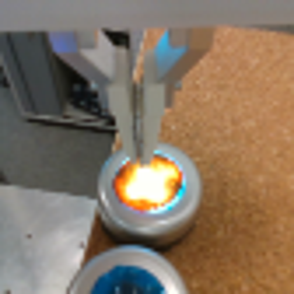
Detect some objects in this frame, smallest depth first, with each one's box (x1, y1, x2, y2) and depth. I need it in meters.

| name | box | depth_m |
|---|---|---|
| round silver container | [70, 245, 189, 294] | 0.202 |
| round silver container | [98, 144, 203, 248] | 0.219 |

